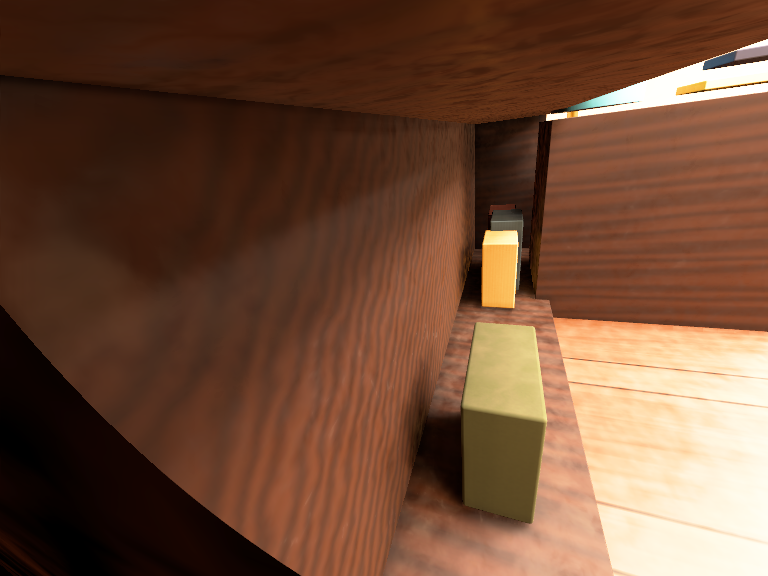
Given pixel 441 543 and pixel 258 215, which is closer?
pixel 258 215

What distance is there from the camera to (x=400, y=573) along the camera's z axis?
50.8cm

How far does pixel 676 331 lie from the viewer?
1.095 meters

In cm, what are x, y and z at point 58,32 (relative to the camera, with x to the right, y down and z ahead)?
(-8.6, -6.7, 8.2)

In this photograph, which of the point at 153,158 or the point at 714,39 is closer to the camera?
the point at 153,158

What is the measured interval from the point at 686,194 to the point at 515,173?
2.589 feet

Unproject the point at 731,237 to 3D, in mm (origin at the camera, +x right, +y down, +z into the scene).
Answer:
(1073, -156, 964)

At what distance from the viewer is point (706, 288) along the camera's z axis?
41.09 inches

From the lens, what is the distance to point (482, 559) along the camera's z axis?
0.512m

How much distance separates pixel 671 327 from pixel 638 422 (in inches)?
21.32

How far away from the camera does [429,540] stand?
1.788 ft

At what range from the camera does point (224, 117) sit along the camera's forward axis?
190 mm

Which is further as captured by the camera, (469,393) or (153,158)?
(469,393)

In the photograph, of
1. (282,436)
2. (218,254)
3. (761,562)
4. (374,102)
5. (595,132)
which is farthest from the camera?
(595,132)

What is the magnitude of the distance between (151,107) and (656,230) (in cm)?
133.2

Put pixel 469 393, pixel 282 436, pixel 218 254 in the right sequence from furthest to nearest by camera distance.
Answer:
pixel 469 393
pixel 282 436
pixel 218 254

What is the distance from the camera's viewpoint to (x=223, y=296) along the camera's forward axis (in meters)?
0.195

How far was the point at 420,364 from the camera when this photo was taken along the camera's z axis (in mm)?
696

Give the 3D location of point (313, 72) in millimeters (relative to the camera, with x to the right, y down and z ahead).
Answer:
(-35, -108, 156)

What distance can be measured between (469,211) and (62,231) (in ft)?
5.067

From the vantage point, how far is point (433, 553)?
20.76 inches

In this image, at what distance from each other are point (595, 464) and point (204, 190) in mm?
912

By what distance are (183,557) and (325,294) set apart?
291mm
